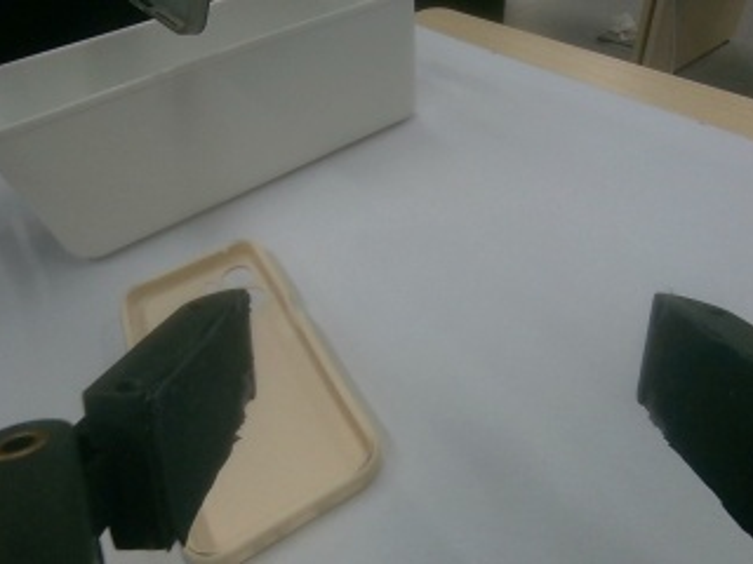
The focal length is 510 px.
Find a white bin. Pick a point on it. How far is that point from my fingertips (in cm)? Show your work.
Where the fingertips would meet: pixel (439, 320), depth ≈ 11.2 cm
White bin: pixel (194, 111), depth ≈ 29.0 cm
Ahead = object depth − fingertip depth = 29.0 − 11.2 = 17.8 cm
Right of the fingertips ≈ -12.6 cm
Down from the fingertips ≈ -10.6 cm
Total distance = √(ahead² + right² + down²) = √(17.8² + (-12.6)² + (-10.6)²) = 24.2 cm
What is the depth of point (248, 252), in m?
0.30
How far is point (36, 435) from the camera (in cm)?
6.4
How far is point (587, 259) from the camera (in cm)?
27.5
